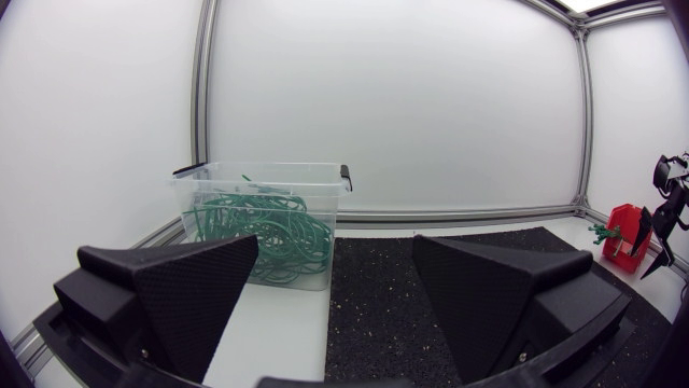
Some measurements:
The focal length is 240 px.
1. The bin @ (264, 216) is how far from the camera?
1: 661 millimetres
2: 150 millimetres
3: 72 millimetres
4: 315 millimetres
4
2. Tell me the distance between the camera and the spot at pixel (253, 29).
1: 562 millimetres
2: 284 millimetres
1
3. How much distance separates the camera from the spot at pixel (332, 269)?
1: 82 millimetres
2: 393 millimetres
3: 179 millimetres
2
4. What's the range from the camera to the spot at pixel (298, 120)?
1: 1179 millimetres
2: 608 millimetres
2
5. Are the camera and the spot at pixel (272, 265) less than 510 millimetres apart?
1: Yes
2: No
1
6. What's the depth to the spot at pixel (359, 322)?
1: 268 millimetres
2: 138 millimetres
1
